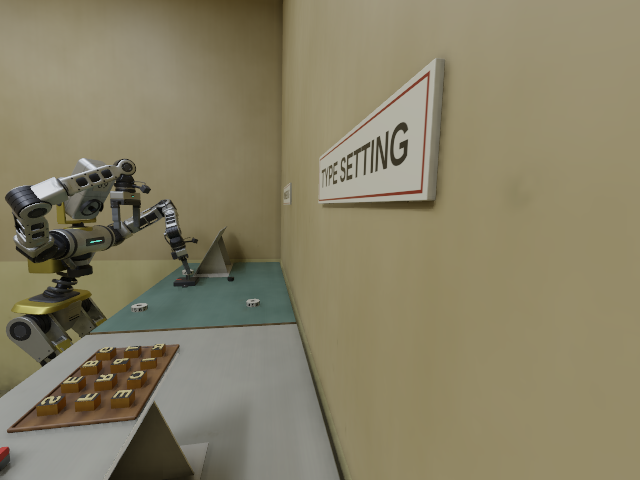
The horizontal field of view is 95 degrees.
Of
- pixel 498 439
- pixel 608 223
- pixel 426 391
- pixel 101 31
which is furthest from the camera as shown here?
pixel 101 31

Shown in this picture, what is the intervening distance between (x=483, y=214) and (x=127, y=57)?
7.982 ft

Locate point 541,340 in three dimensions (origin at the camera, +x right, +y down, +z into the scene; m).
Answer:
(0.103, 0.047, 0.136)

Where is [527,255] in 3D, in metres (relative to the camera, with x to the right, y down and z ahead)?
(0.101, 0.008, 0.143)

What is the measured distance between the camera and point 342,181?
0.45m

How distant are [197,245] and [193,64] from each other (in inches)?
47.63

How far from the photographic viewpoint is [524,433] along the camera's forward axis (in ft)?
0.47

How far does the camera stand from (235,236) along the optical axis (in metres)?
2.11

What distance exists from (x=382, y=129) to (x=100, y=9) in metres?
2.45

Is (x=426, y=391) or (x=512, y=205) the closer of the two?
(x=512, y=205)

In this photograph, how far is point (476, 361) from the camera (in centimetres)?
17.7

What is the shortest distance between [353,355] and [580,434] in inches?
12.50

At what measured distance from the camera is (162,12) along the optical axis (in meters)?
1.87

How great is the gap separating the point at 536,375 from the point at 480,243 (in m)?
0.07

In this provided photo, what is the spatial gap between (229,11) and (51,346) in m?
2.15

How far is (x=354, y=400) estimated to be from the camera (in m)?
0.41

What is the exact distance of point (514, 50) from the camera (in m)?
0.15

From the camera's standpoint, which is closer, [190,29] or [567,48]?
[567,48]

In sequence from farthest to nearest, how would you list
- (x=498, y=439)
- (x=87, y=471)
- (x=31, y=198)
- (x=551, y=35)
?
(x=31, y=198)
(x=87, y=471)
(x=498, y=439)
(x=551, y=35)

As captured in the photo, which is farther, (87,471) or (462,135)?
(87,471)

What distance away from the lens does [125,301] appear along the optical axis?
79.76 inches

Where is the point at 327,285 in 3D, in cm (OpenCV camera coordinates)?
(1.5, 9.2, 59.0)

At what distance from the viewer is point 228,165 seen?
205.0 centimetres
